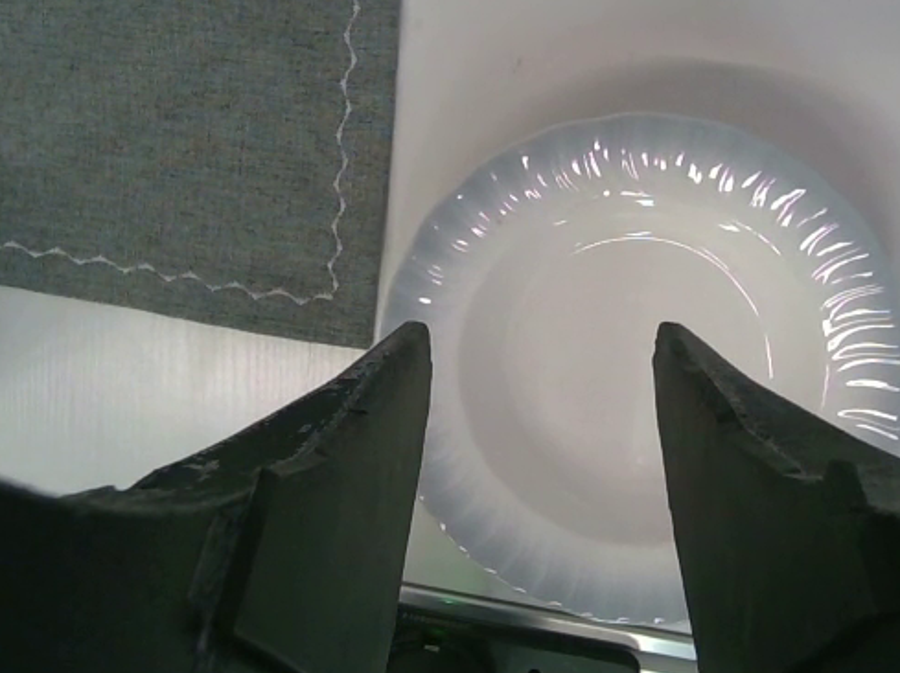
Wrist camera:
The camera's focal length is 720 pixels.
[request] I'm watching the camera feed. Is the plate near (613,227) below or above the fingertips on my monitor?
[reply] Above.
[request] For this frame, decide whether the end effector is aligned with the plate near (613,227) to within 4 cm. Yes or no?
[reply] No.
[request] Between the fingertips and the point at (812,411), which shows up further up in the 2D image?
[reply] The fingertips.
